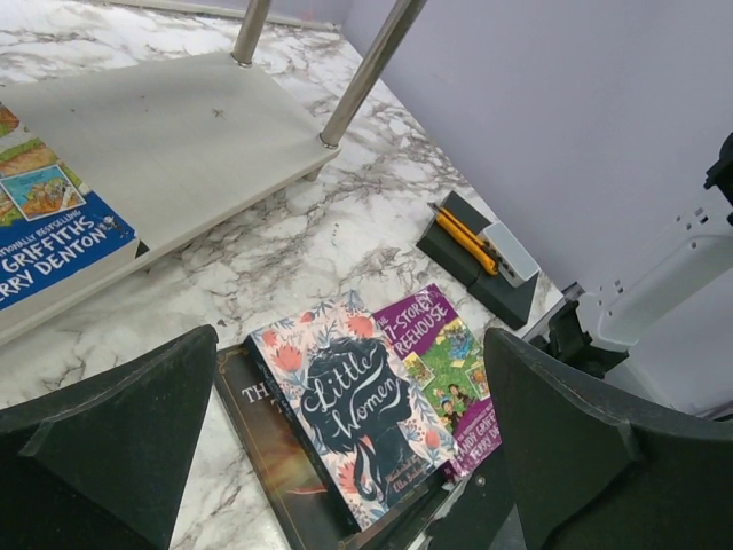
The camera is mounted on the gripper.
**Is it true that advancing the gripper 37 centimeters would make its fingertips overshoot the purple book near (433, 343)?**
yes

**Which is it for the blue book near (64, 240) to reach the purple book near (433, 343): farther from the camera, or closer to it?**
farther

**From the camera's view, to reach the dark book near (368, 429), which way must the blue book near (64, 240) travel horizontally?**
right

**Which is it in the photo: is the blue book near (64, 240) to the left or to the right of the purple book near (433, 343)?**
left

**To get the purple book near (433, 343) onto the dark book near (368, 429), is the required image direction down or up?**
down

